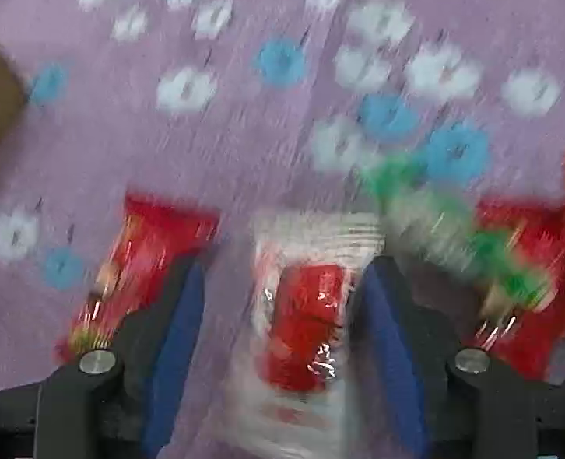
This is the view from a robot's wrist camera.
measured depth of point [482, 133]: 15 centimeters
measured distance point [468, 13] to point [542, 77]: 4 centimeters
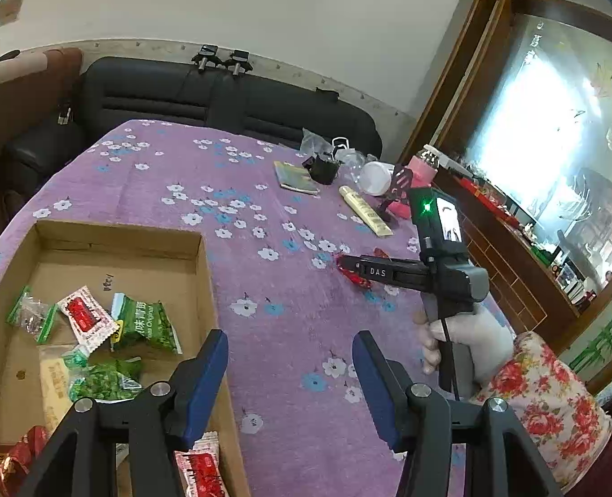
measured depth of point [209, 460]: 13 centimeters
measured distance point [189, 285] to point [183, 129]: 49 centimeters
